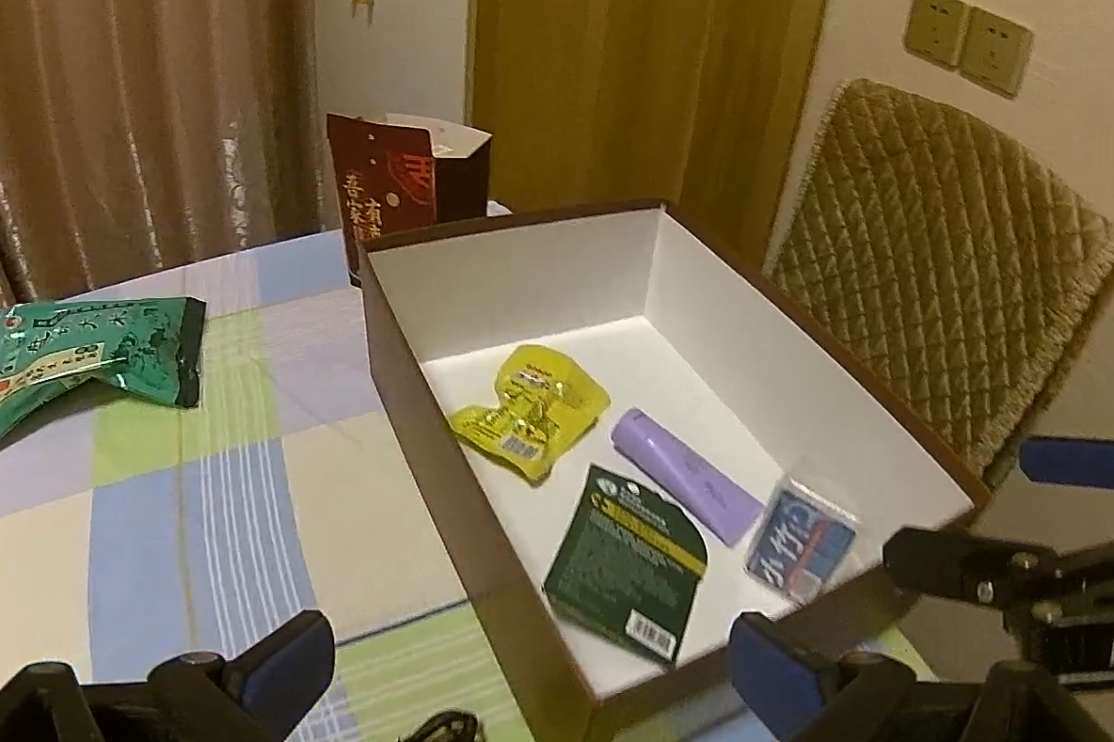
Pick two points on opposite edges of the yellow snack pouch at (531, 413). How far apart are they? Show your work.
Actual span ≈ 7.3 cm
Edge pixels: (495, 380), (569, 447)
Span in the image = √((569 − 495)² + (447 − 380)²) = 100 px
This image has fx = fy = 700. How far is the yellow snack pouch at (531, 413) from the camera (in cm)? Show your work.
Depth = focal length × actual span / span in the image = 700 × 7.3 / 100 = 51.1 cm
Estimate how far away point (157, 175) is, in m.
1.243
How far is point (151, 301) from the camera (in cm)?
54.2
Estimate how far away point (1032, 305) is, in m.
0.584
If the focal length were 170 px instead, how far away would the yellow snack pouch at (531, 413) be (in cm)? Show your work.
Depth = focal length × actual span / span in the image = 170 × 7.3 / 100 = 12.4 cm
